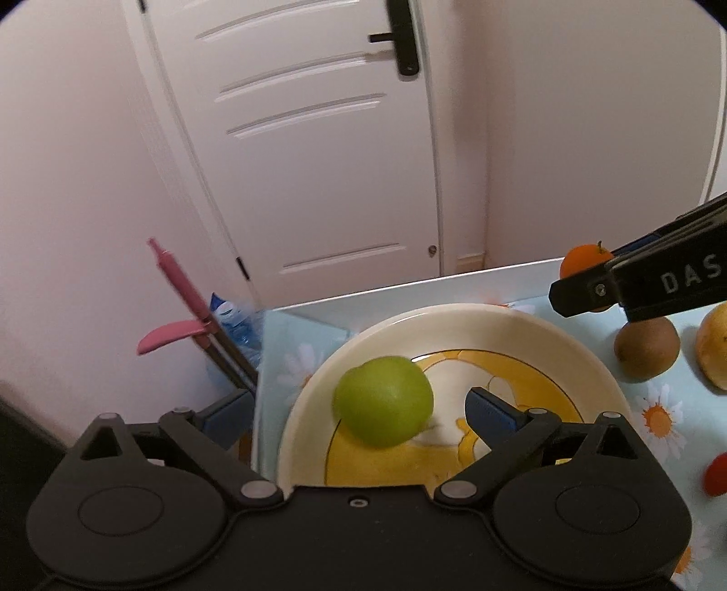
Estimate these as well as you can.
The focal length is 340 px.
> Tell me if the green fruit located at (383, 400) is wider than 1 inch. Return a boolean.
True
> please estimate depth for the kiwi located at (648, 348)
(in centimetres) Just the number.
17.3
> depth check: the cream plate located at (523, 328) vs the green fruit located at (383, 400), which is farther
cream plate
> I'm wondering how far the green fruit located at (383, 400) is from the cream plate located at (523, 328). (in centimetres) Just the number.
10.9
